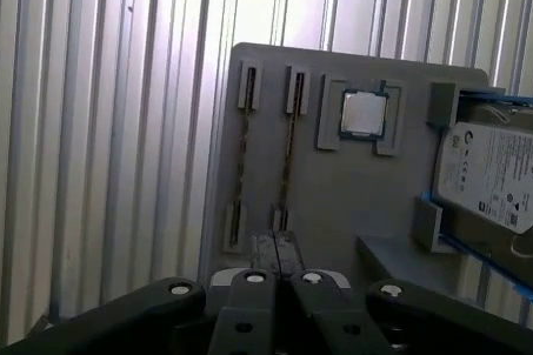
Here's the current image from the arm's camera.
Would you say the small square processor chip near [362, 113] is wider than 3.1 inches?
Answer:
no
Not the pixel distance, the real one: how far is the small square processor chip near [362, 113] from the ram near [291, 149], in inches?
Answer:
2.4
